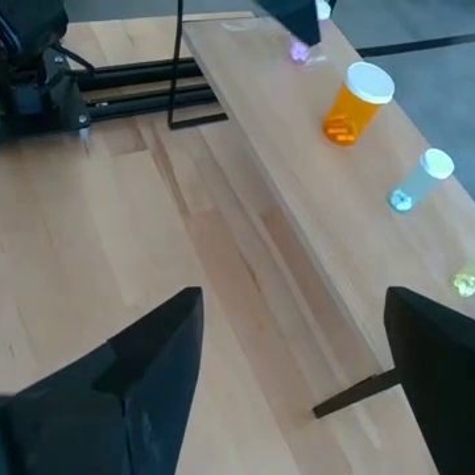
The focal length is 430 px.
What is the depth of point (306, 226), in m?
0.362
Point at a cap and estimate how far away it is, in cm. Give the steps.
Pixel: (437, 162)
Edge pixels: (425, 151), (449, 175)
Span in the image = √((449 − 425)² + (175 − 151)²) = 34 px
Actual span ≈ 2.8 cm
Depth = focal length × actual span / span in the image = 430 × 2.8 / 34 = 35.4 cm
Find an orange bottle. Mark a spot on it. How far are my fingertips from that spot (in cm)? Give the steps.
Where the fingertips would meet: at (289, 307), depth ≈ 10.9 cm
Orange bottle: at (367, 91), depth ≈ 36.9 cm
Forward = object depth − fingertip depth = 36.9 − 10.9 = 26.0 cm
Right of the fingertips ≈ 9.3 cm
Down from the fingertips ≈ -14.3 cm
Total distance = √(forward² + right² + down²) = √(26.0² + 9.3² + (-14.3)²) = 31.1 cm
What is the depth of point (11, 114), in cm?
48.2
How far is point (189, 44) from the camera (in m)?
0.449
